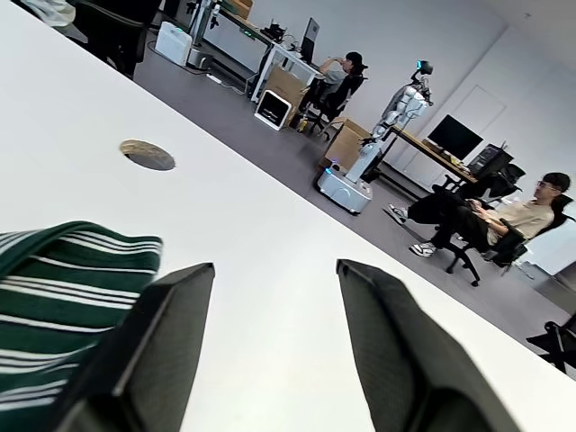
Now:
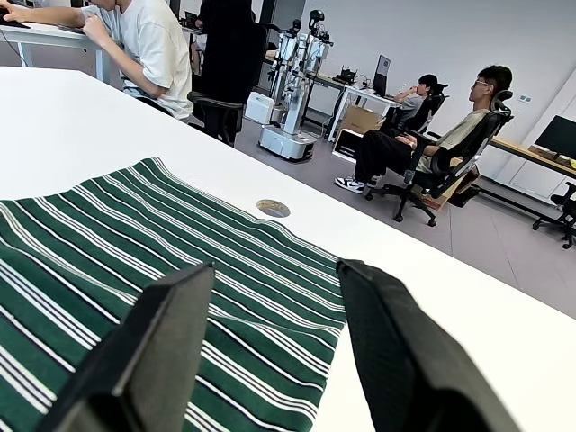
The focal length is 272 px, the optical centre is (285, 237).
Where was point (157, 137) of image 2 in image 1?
out of view
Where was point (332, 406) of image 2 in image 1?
out of view
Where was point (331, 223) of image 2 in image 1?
[232, 187]
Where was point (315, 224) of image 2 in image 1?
[209, 186]
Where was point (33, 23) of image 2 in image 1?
out of view
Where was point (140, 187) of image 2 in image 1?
out of view
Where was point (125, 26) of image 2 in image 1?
out of view
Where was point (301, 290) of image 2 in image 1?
hidden
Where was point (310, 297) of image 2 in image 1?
hidden
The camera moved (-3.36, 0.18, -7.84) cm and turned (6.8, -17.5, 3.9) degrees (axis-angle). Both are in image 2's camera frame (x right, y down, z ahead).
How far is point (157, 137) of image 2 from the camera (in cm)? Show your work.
Same point in image 1: out of view, so can't triangulate
Estimated depth ≈ 47.0 cm
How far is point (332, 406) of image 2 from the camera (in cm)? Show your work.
Same point in image 1: out of view, so can't triangulate
Estimated depth ≈ 19.3 cm
